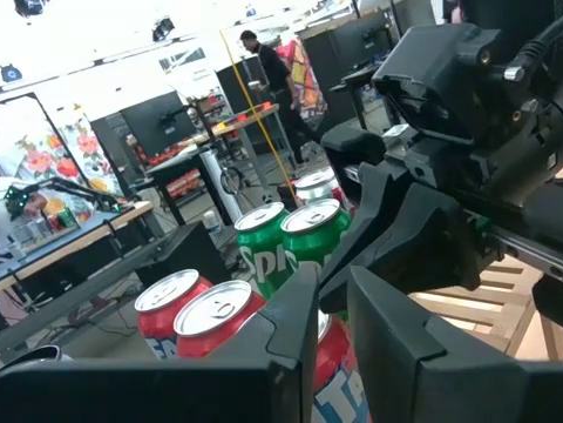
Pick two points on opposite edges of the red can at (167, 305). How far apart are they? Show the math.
Actual span ≈ 6.4 cm
Edges: (148, 343), (186, 269)
Span in the image = sqrt((186 - 148)^2 + (343 - 269)^2) = 83 px
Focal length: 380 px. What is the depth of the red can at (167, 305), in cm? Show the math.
Depth = focal length * actual span / span in the image = 380 * 6.4 / 83 = 29.3 cm
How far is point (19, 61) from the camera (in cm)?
353.0
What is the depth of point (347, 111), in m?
5.105
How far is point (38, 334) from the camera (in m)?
2.655
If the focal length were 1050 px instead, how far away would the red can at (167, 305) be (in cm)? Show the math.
Depth = focal length * actual span / span in the image = 1050 * 6.4 / 83 = 81.0 cm
